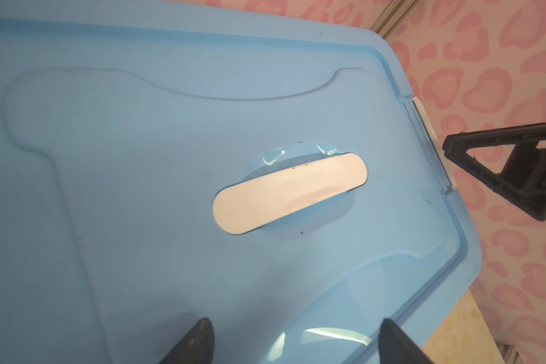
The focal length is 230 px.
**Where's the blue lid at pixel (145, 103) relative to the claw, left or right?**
left

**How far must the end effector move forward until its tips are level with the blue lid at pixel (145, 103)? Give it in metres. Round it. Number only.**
0.06

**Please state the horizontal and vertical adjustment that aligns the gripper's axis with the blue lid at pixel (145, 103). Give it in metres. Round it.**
left 0.07, then up 0.08

